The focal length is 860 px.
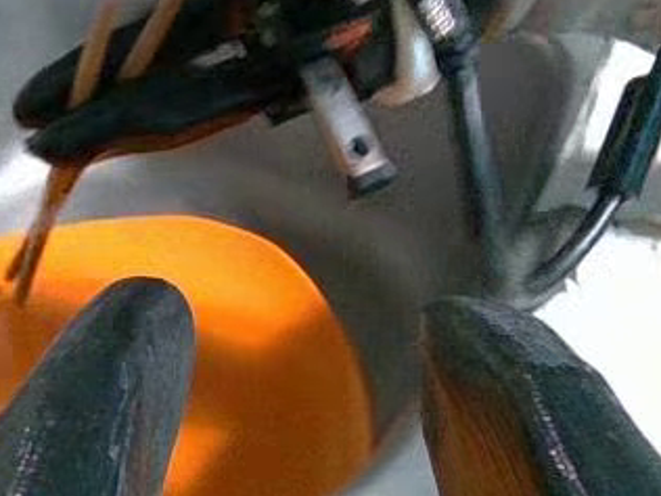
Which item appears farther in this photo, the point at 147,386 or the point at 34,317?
the point at 34,317

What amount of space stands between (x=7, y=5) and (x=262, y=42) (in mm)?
356

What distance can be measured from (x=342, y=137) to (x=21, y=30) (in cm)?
38.9

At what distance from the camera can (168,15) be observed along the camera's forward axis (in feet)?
0.762

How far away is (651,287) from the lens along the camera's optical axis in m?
0.265

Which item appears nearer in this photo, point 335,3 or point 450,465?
point 450,465

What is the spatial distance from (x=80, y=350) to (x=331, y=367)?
28.9 centimetres

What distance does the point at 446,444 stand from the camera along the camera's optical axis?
9.4 centimetres

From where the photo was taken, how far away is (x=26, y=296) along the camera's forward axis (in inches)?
14.40

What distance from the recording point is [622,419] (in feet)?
0.245

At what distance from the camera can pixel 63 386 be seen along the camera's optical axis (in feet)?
0.238

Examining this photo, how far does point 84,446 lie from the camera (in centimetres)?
6.6

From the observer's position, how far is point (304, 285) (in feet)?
1.318

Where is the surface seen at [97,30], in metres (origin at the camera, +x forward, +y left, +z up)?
(0.235, 0.067, 0.063)

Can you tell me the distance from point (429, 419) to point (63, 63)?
0.592ft

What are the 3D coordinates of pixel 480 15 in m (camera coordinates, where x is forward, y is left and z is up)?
(0.256, -0.044, 0.069)
